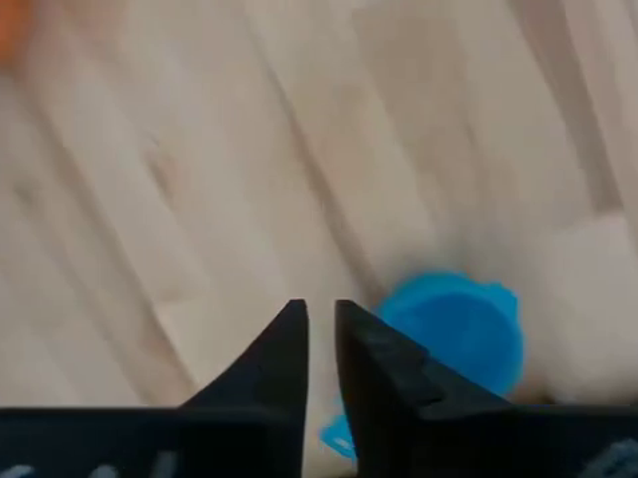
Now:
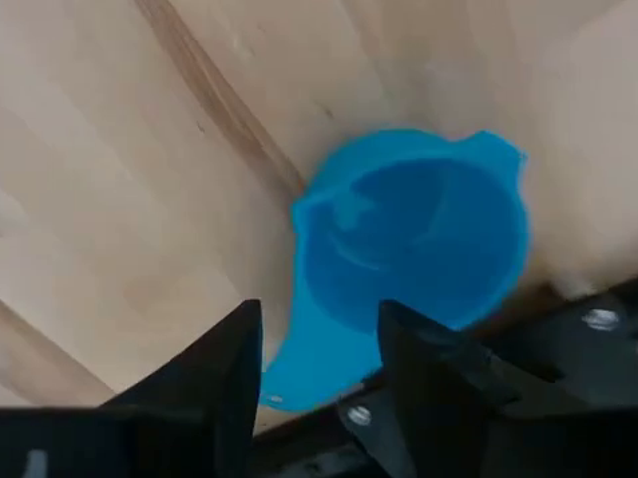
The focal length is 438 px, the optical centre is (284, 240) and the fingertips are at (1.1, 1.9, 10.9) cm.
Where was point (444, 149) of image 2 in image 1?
[475, 289]
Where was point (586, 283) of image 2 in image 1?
[572, 394]
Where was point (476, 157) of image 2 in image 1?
[492, 296]
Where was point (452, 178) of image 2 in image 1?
[480, 307]
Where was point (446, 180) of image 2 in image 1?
[476, 308]
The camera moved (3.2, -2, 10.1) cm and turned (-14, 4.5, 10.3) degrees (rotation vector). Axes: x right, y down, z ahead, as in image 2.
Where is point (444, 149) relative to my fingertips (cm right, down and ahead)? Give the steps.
Same point in image 1: (475, 289)
Lens distortion: small, but there's too little parallax to triangulate reliably
Depth by eye: about 12.0 cm
Right of the camera = (x - centre x) * depth / focal length = (444 - 284) * 12.0 / 438 = 4.4 cm
Down from the camera = (y - centre y) * depth / focal length = (149 - 240) * 12.0 / 438 = -2.5 cm
Offset = (right, down, depth) - fingertips = (4.4, -2.5, 12.0) - (1.1, 1.9, 10.9) = (3.3, -4.4, 1.1) cm
Between the fingers? no
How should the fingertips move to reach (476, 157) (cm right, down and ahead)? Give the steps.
Same point in image 1: (492, 296)
Lens distortion: small, but there's too little parallax to triangulate reliably
Depth by eye: about 12.0 cm
Right of the camera = (x - centre x) * depth / focal length = (476 - 284) * 12.0 / 438 = 5.3 cm
Down from the camera = (y - centre y) * depth / focal length = (157 - 240) * 12.0 / 438 = -2.3 cm
Offset = (right, down, depth) - fingertips = (5.3, -2.3, 12.0) - (1.1, 1.9, 10.9) = (4.2, -4.2, 1.1) cm
Between the fingers? no
